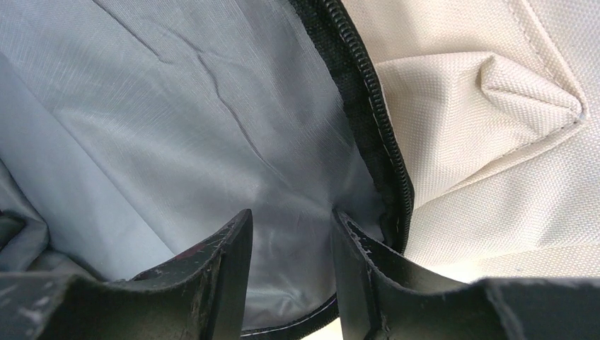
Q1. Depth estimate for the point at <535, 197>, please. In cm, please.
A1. 11.1 centimetres from the camera.

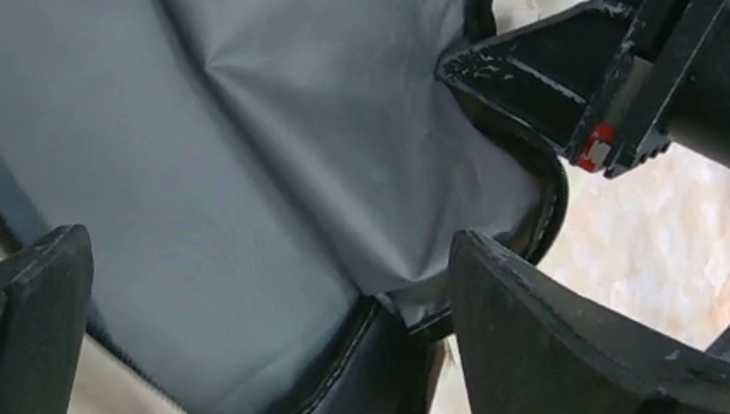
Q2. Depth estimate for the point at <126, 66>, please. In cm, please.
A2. 25.9 centimetres from the camera.

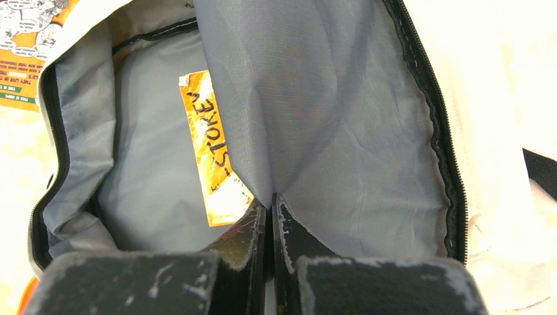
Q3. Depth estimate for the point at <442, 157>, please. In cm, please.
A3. 23.8 centimetres from the camera.

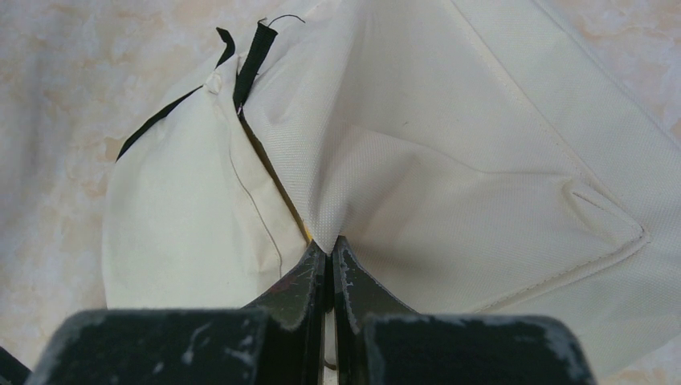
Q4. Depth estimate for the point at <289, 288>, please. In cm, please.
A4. 8.9 centimetres from the camera.

